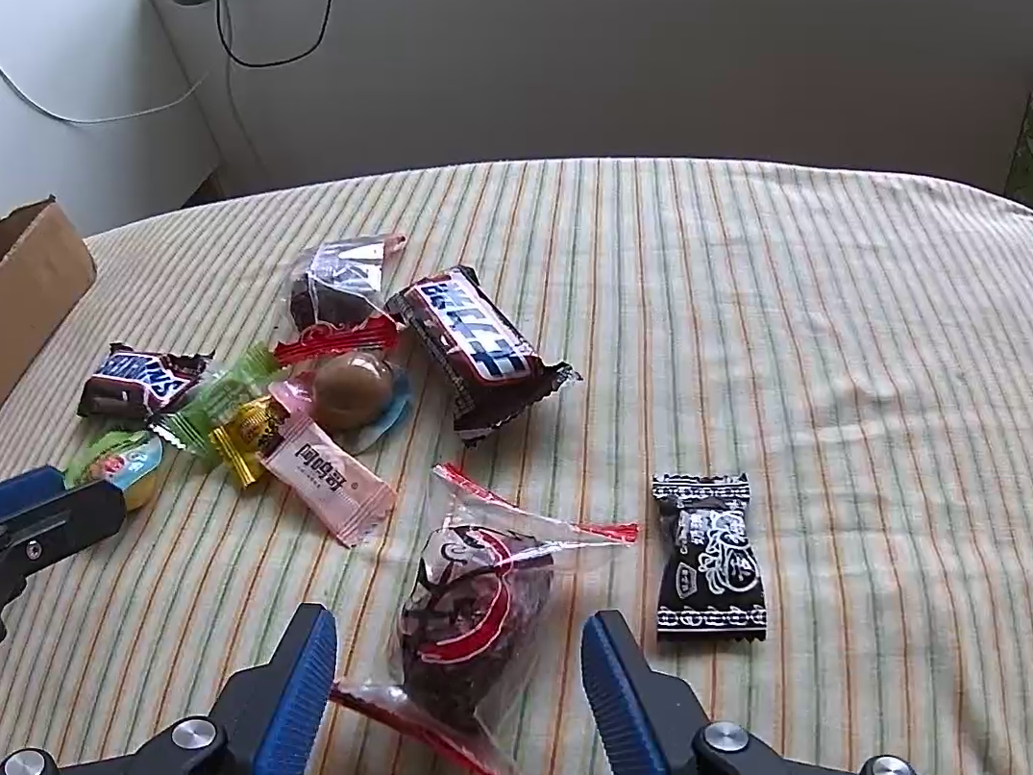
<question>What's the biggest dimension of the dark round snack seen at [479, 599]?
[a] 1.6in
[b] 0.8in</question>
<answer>a</answer>
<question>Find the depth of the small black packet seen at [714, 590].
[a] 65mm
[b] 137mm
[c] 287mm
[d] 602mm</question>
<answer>b</answer>
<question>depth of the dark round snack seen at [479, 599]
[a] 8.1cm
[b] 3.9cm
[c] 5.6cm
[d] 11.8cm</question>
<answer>d</answer>
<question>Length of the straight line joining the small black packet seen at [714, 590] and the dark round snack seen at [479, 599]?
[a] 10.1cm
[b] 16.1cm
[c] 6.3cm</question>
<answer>c</answer>
